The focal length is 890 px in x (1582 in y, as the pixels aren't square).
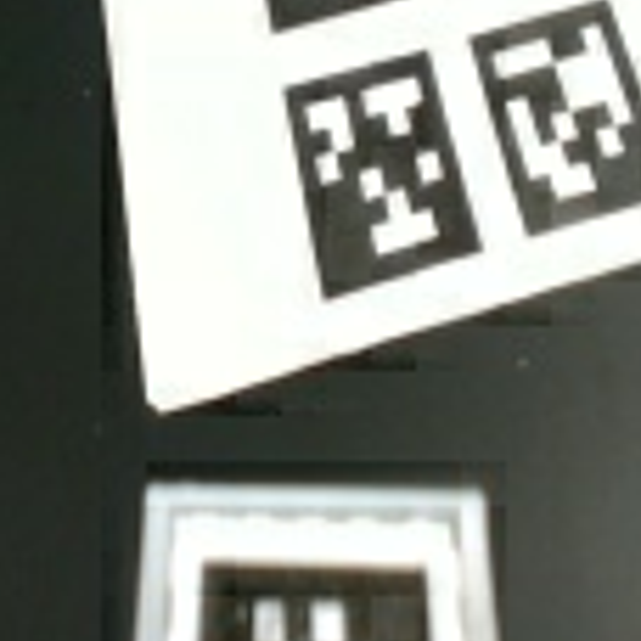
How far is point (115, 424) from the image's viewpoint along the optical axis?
0.762 ft

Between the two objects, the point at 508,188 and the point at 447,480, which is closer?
the point at 447,480

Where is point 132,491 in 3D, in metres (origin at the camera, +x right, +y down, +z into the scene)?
(-0.049, 0.025, 0.226)

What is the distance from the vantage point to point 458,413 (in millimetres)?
242

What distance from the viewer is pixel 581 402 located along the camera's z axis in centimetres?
24.6

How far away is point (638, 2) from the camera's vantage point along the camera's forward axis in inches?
11.85

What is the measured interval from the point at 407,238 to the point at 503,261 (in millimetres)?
27

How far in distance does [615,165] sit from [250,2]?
0.116 m

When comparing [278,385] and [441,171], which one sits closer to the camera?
[278,385]

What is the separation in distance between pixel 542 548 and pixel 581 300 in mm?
48

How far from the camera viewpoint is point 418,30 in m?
0.290

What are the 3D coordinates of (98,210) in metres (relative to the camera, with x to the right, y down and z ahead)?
(-0.065, -0.018, 0.257)

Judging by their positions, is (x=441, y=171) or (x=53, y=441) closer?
(x=53, y=441)

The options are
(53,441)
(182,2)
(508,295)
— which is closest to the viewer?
(53,441)

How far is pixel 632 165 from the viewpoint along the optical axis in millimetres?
277

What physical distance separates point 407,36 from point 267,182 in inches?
2.26

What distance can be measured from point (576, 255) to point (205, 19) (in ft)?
0.397

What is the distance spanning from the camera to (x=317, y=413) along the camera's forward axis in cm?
23.9

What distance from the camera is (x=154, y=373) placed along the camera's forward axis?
9.39 inches

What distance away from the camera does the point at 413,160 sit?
0.890 ft

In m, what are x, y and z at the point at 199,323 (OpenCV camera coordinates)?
(-0.034, 0.000, 0.245)

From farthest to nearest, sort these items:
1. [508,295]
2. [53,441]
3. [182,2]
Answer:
[182,2] > [508,295] > [53,441]

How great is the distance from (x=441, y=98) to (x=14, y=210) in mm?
131
